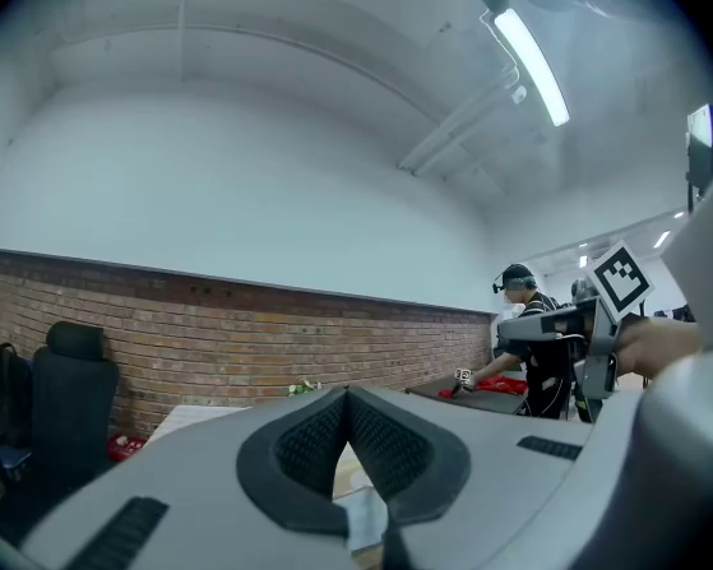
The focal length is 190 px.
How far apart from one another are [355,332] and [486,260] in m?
2.25

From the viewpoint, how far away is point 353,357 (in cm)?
122.9

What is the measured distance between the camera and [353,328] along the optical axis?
127.9 centimetres

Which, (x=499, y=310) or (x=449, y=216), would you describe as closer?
(x=449, y=216)

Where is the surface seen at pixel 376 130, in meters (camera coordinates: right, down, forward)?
(0.235, -1.598, 1.708)

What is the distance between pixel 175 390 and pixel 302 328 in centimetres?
78.7

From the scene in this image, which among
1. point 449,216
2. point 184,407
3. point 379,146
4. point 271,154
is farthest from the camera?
point 449,216

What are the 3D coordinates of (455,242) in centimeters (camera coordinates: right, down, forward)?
(109.8, -46.9, 200.5)

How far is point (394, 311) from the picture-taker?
1.50 meters

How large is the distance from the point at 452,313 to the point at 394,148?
1840 millimetres

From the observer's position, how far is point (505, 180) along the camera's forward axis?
225.6cm

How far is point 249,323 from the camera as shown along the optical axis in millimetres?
941

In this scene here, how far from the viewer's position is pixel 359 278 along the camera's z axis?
3.971 feet

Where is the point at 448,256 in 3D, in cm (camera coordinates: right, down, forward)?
(92.3, -28.6, 185.1)

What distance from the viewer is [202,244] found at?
2.507 feet

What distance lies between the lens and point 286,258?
98.6 centimetres

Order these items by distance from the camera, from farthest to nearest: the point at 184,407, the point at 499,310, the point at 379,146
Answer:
the point at 499,310 → the point at 379,146 → the point at 184,407

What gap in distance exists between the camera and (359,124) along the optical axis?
161.2cm

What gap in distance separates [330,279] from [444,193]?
1.94m

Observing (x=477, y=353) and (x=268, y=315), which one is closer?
(x=268, y=315)

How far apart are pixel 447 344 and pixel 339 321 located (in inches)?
47.66

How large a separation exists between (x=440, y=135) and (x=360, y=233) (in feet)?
3.82

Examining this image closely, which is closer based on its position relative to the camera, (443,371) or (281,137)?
(281,137)
